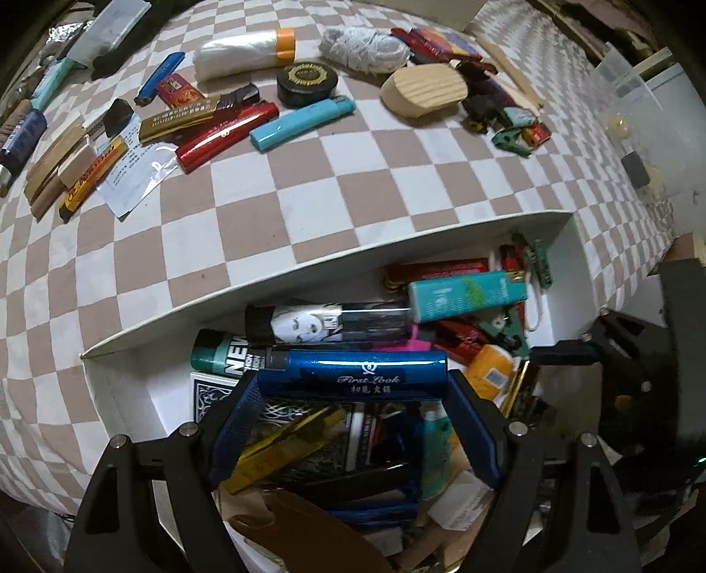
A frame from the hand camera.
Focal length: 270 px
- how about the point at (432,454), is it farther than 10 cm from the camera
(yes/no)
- Yes
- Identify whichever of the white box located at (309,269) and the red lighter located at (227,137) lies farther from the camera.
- The red lighter
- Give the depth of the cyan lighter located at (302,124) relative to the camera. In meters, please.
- Roughly 0.158 m
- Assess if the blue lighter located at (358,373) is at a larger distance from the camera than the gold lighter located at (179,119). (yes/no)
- No
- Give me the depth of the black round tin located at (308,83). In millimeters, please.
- Roughly 154 mm
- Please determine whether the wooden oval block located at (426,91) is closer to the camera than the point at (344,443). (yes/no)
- No
